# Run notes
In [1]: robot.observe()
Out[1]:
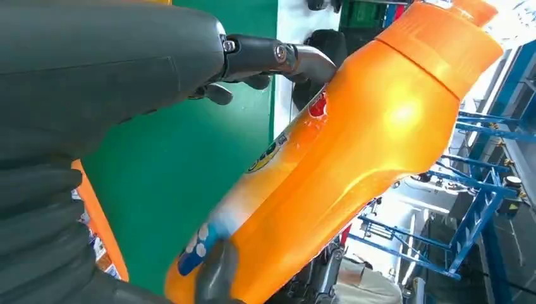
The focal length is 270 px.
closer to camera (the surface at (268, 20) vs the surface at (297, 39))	surface at (268, 20)
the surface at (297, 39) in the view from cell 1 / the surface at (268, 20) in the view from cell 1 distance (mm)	201
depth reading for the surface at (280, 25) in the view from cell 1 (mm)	662
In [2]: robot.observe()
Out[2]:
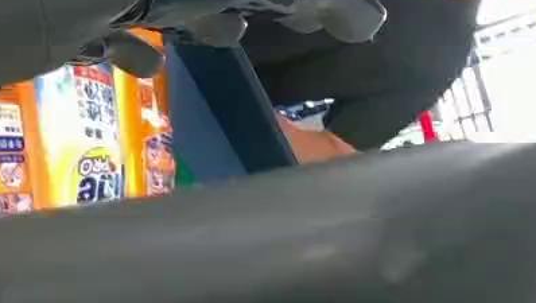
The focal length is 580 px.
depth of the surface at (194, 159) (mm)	628
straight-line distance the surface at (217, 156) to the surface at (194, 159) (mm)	25
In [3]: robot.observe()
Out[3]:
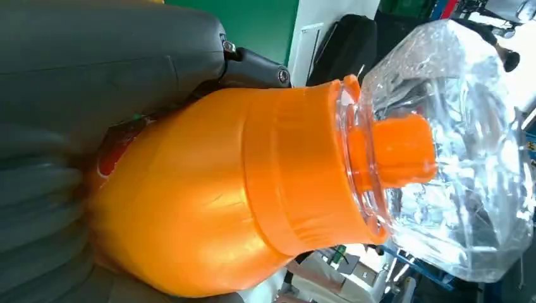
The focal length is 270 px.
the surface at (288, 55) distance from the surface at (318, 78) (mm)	157
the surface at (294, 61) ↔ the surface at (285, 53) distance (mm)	54
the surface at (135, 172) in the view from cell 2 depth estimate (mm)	413
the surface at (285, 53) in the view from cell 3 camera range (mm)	638
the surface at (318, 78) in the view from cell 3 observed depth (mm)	778
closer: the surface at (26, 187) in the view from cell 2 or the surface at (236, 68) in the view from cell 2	surface at (26, 187) in the view from cell 2
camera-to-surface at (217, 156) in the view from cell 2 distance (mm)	631
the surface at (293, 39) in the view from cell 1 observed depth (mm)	754
